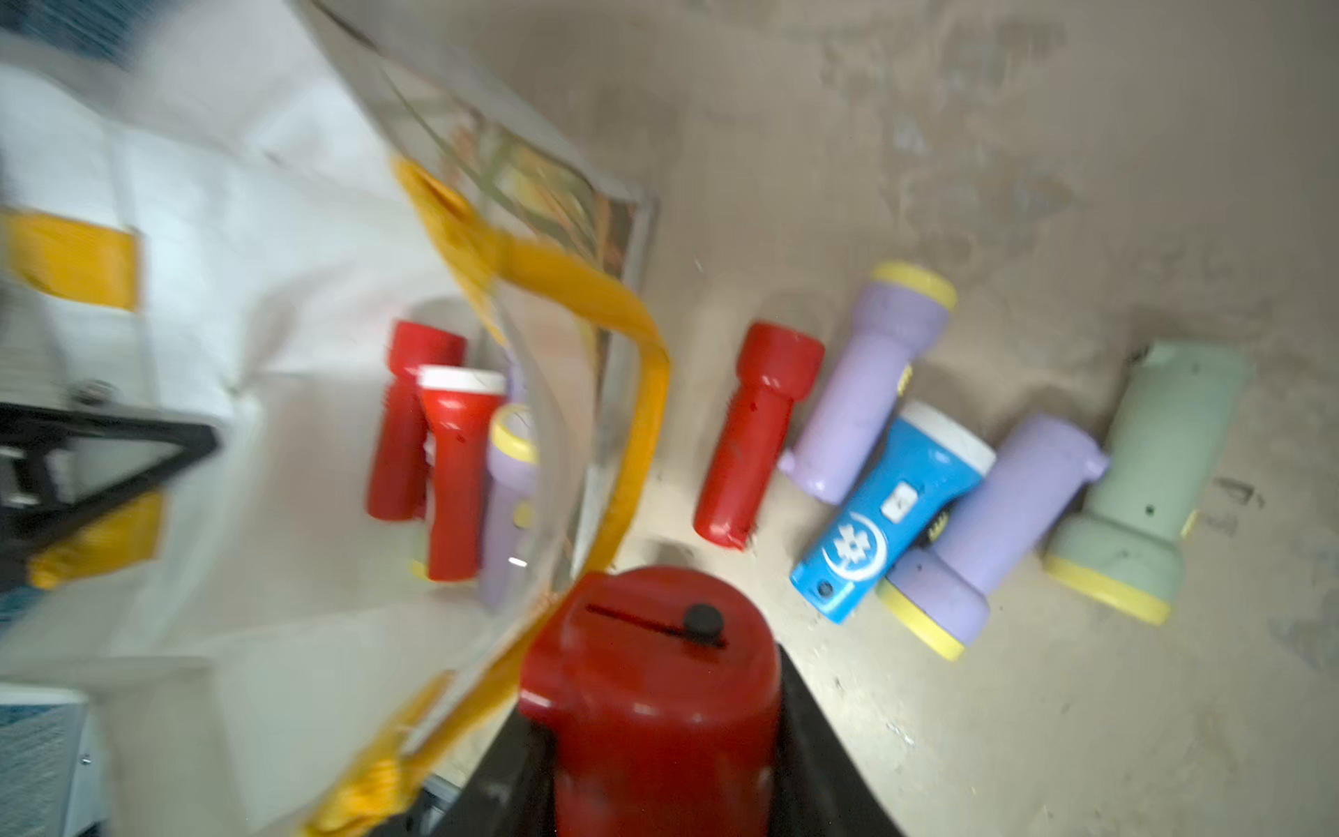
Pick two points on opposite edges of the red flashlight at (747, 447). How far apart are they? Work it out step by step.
Actual span ≈ 11.7 cm
Opposite edges: (712, 542), (791, 330)
Span in the image = sqrt((791 - 712)^2 + (542 - 330)^2) = 226 px
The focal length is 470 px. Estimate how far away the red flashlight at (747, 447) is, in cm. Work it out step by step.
Depth = focal length * actual span / span in the image = 470 * 11.7 / 226 = 24.3 cm
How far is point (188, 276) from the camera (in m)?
0.211
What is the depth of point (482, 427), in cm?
27.4
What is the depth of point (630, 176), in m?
0.325
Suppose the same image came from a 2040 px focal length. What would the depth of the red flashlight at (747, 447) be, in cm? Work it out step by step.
Depth = focal length * actual span / span in the image = 2040 * 11.7 / 226 = 105.6 cm
